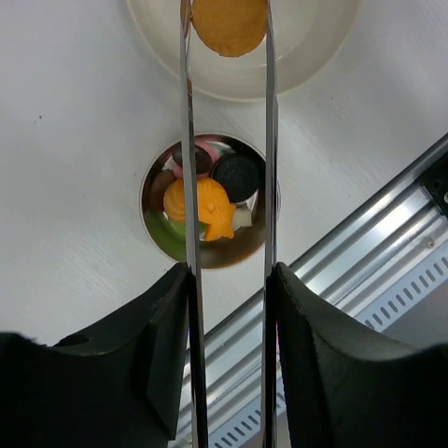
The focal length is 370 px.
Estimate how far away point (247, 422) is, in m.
0.430
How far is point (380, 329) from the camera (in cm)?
41.7
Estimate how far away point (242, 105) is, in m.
0.344
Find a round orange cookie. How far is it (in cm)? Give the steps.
Position in the image: (230, 27)
Edges: (195, 28), (266, 28)
Span in pixels = 266 - 195 = 71 px
True span ~ 3.9 cm
Distance from the camera = focal length * true span / span in pixels = 370 * 3.9 / 71 = 20.3 cm
